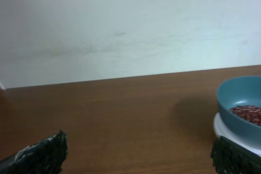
fingertip plane to the bowl near (x=258, y=111) (millimeters):
208
L/R of the bowl near (x=258, y=111) w.r.t. gripper:
right
